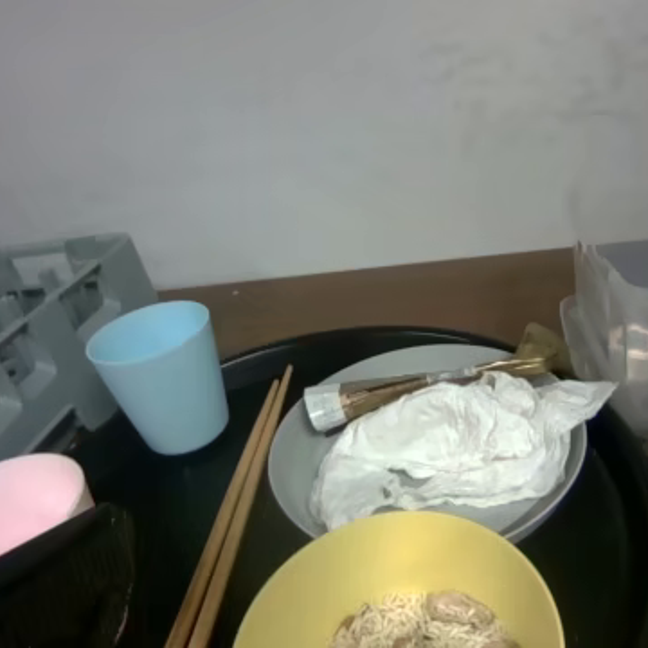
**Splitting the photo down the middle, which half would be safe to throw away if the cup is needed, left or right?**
right

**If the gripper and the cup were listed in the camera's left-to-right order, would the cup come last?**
no

